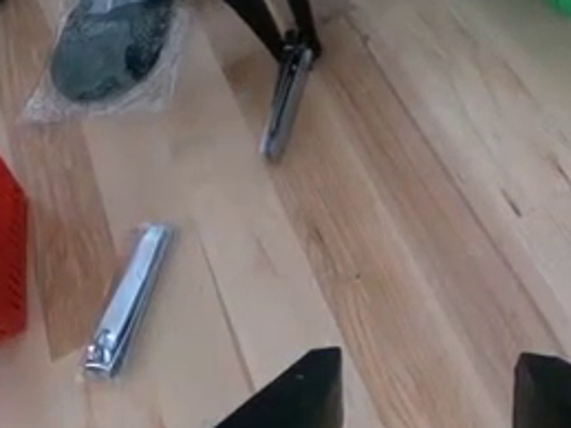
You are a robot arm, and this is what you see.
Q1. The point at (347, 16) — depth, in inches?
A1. 15.9

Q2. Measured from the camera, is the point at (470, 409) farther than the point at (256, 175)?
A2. no

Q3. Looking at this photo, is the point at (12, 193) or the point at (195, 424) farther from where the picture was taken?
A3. point at (12, 193)

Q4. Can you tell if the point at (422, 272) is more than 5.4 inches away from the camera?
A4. yes

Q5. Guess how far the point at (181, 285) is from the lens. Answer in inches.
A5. 13.8

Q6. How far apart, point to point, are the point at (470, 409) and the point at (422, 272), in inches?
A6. 2.5

